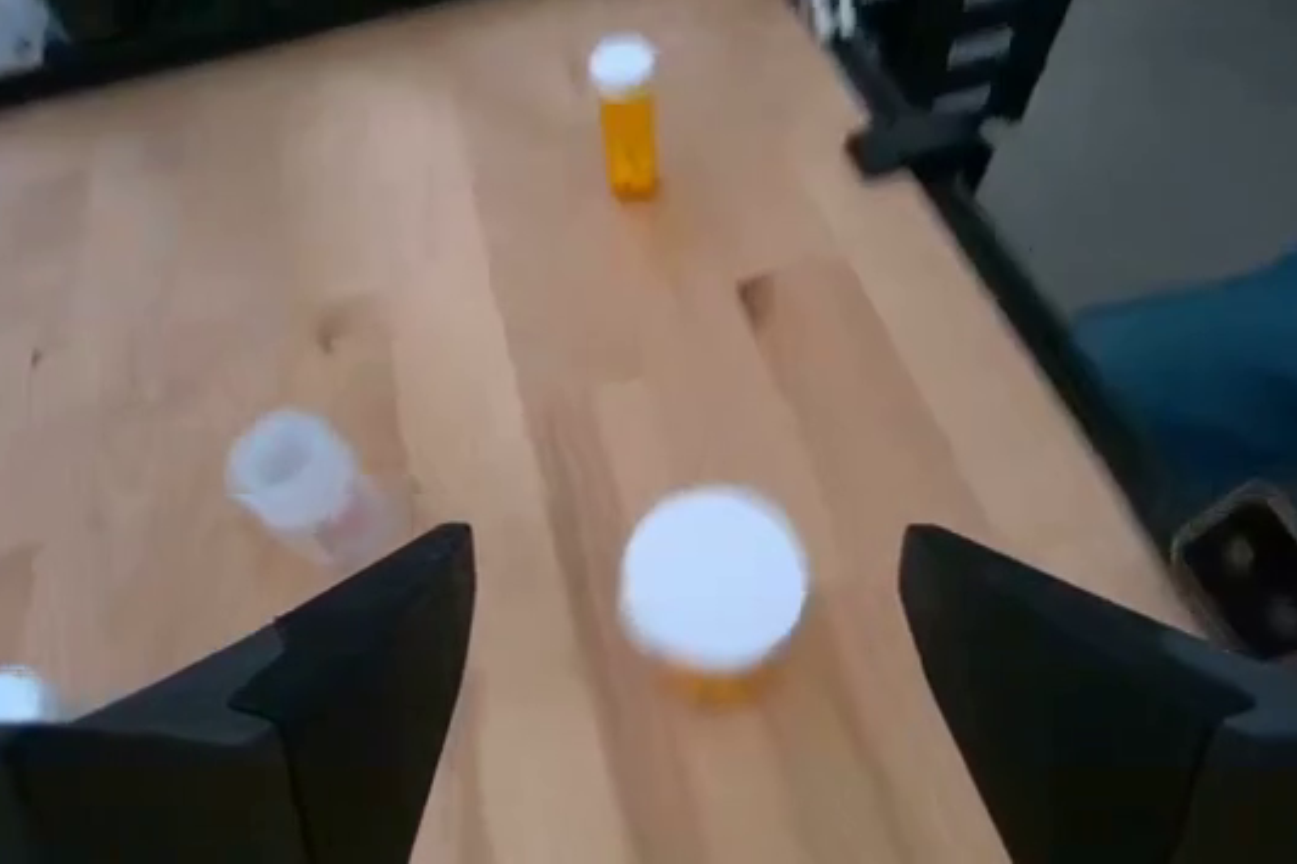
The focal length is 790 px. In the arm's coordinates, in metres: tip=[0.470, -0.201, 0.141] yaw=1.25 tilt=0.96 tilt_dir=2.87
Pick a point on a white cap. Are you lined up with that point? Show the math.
White cap: pixel (716, 599)
Going straight down, the gripper lands at: (683, 780)
Gap right in the picture ≈ 0.009 m
Gap up in the picture ≈ 0.026 m
Picture right, in the arm's axes = (cos(yaw), sin(yaw)) = (cos(1.25), sin(1.25)) = (0.315, 0.949)
Picture up, in the arm's axes = (-sin(yaw), cos(yaw)) = (-0.949, 0.315)
Move = gap right * picture right + gap up * picture up = 0.009 * (0.315, 0.949) + 0.026 * (-0.949, 0.315) = (-0.022, 0.017) m
Target = tip + move = (0.470, -0.201) + (-0.022, 0.017) = (0.448, -0.184) m
Length of the move = sqrt((-0.022)^2 + 0.017^2) = 0.028 m
Lined up (within 0.02 m)? 0.028 >= 0.02, so no
